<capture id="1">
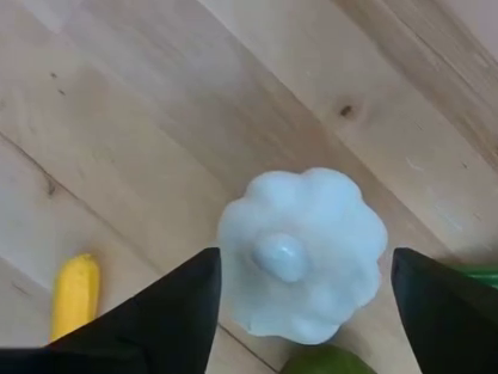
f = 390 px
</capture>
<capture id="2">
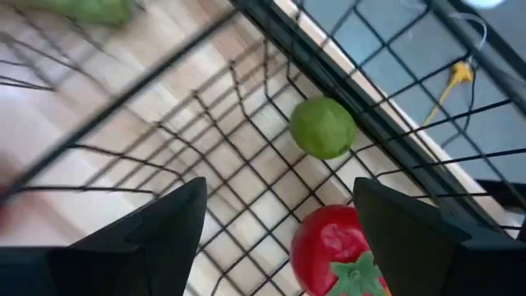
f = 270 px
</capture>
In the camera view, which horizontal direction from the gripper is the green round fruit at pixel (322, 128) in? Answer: right
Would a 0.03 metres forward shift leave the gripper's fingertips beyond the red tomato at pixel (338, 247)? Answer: no
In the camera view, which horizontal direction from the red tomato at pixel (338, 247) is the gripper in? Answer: left
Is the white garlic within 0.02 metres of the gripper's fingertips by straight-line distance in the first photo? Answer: yes
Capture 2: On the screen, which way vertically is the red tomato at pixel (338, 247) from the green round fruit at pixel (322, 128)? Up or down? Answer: down
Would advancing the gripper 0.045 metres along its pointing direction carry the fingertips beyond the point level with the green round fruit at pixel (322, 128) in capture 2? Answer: no
